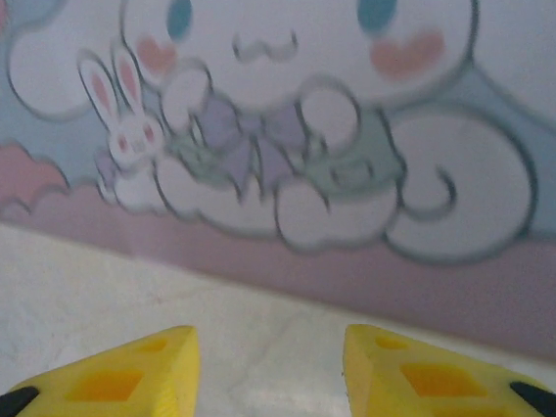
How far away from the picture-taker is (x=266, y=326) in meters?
0.15

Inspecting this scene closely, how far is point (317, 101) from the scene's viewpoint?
0.193 ft

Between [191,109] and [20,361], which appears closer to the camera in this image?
[191,109]

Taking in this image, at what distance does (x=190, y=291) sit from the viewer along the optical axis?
0.16 metres

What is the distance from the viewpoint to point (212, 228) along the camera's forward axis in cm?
6.8

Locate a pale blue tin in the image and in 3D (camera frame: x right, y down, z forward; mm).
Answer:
(278, 111), at (0, -16, 61)

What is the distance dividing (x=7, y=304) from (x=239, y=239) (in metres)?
0.21

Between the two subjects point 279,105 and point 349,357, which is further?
point 349,357

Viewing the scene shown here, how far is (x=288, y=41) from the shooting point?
0.06 m

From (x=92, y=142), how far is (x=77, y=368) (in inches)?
1.72

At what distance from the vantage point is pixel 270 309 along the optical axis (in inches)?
5.79

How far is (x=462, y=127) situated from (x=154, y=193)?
5.3 cm

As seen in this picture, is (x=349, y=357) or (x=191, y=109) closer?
(x=191, y=109)

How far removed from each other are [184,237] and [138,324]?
4.83 inches

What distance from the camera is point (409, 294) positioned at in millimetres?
56

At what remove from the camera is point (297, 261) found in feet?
0.20

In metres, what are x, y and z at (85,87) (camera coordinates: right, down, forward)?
(-0.040, -0.025, 0.077)

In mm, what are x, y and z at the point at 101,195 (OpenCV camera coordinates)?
(-36, -3, 77)
